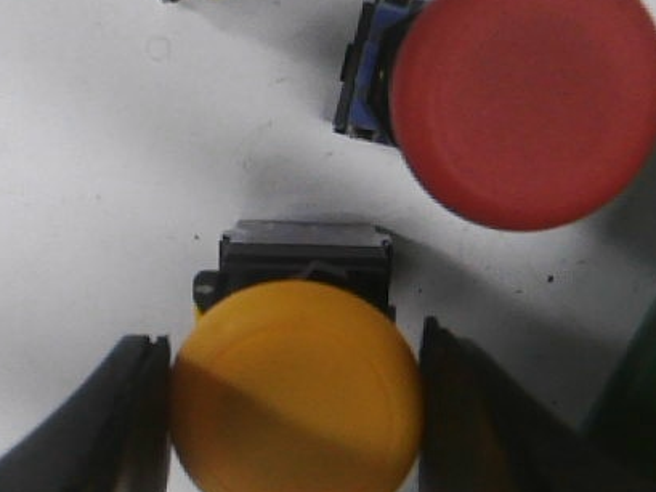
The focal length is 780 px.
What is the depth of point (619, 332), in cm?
19.5
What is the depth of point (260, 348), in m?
0.12
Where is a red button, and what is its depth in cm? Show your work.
Pixel: (530, 84)
Edges: (404, 154), (655, 29)
Size in pixels = √((655 − 404)² + (154 − 29)²) = 280 px
Real size ≈ 3.7 cm
Distance = focal length × real size ÷ size in pixels = 780 × 3.7 ÷ 280 = 10.3 cm
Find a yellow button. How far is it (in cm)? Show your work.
Pixel: (295, 417)
Edges: (172, 407), (421, 407)
Size in pixels = 421 − 172 = 249 px
Real size ≈ 3.8 cm
Distance = focal length × real size ÷ size in pixels = 780 × 3.8 ÷ 249 = 11.9 cm
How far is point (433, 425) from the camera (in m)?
0.12
